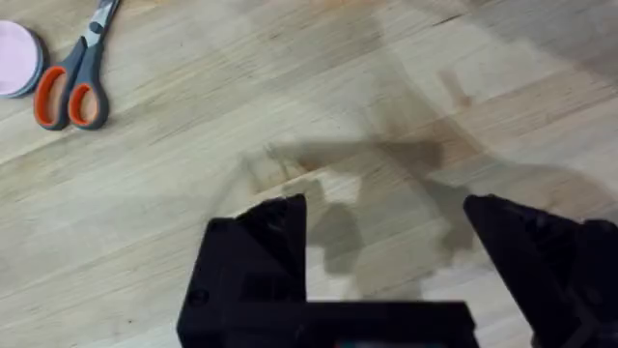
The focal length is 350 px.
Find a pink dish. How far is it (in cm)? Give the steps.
Position in the image: (17, 44)
Endpoints: (19, 25), (19, 90)
Apparent size = 90 - 25 = 65 px
Real size: about 6.8 cm
Distance from the camera = focal length * real size / apparent size = 350 * 6.8 / 65 = 36.6 cm
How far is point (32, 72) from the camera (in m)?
0.374
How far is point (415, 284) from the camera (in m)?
0.354
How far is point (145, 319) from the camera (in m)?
0.374
